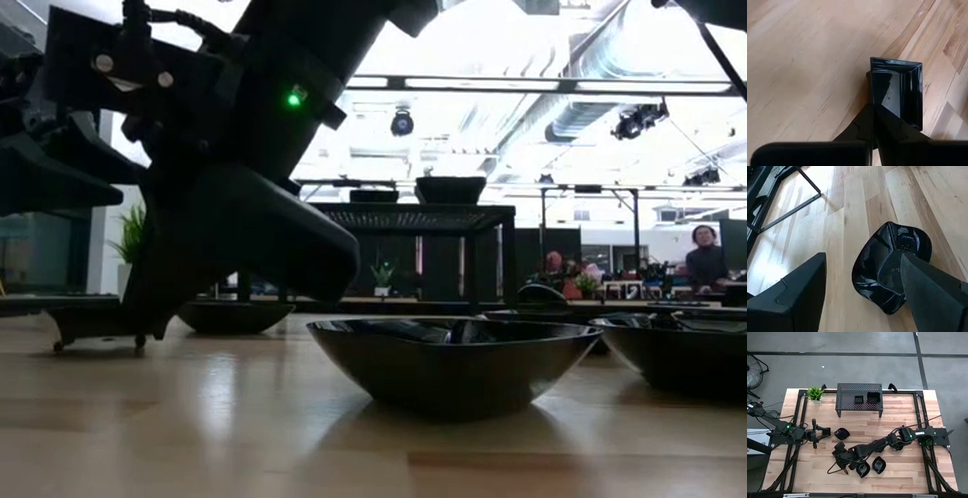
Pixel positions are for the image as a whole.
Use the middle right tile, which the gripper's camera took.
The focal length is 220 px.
Query: The gripper must shift which way to line up with the leaf plate @ (889, 262), left or right? Tell me briefly.
Result: Right, no doubt.
Query: If I'm looking through this camera, how far away is the leaf plate @ (889, 262)? Tell me briefly.
Result: Roughly 9.5 inches.
